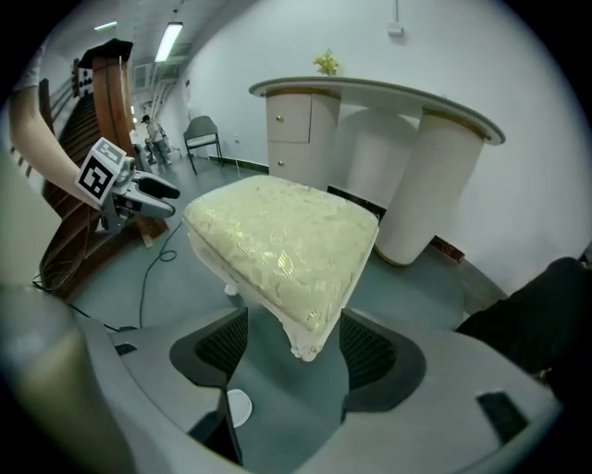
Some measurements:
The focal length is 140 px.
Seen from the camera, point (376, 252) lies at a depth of 776 mm.
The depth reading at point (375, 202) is 980 mm.
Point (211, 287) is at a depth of 612 mm.
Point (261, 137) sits 1338 mm from the camera.
